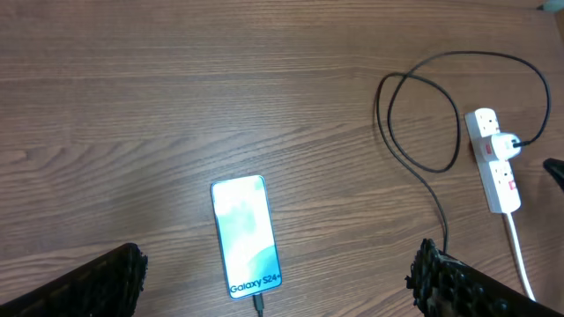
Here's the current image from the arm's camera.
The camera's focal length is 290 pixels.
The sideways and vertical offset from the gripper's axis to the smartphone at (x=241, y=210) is 0.06m left and 0.17m down.
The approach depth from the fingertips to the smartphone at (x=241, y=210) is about 0.26m.
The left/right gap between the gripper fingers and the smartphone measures 0.06m left.
